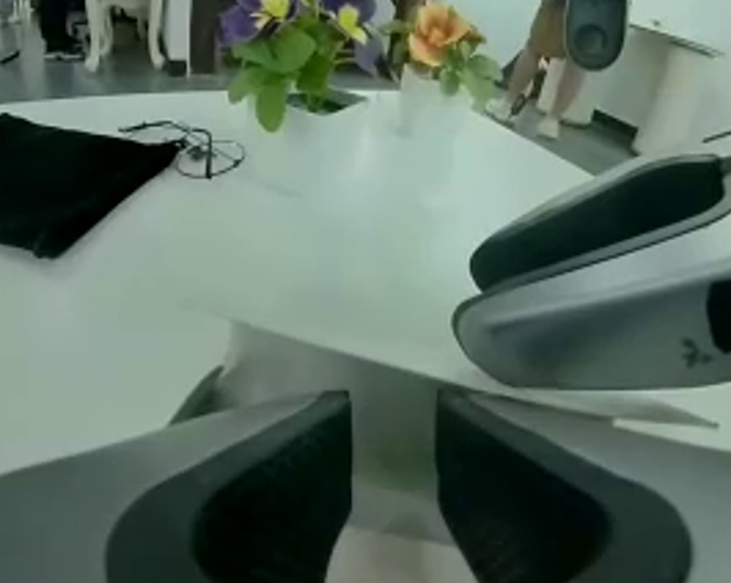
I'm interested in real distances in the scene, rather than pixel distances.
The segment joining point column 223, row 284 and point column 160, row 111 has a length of 10.9 inches.
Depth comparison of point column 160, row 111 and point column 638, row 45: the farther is point column 638, row 45.
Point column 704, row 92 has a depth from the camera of 69.3 inches.
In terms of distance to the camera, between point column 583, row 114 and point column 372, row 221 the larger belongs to point column 583, row 114.
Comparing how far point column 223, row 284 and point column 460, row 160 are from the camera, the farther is point column 460, row 160.
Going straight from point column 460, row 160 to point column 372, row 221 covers 6.5 inches.
